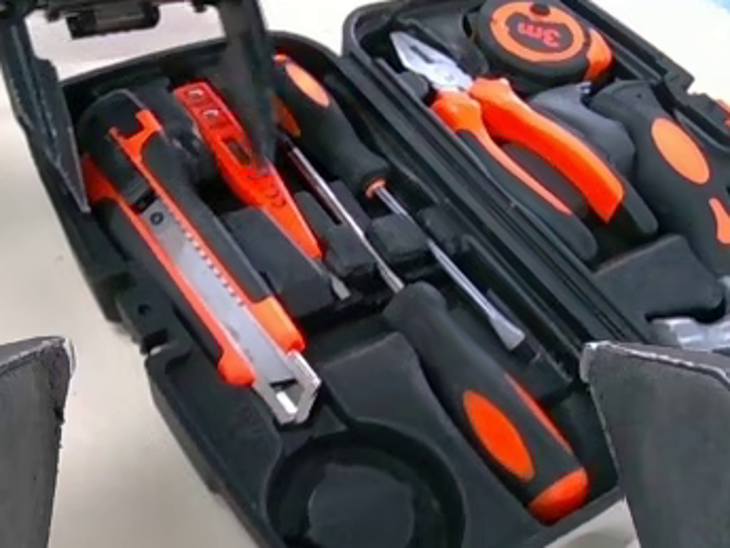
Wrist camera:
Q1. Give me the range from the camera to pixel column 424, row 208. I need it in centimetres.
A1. The depth is 33.2 centimetres.

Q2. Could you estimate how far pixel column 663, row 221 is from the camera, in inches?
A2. 13.5 inches or so.

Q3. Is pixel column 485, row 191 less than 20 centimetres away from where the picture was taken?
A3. no

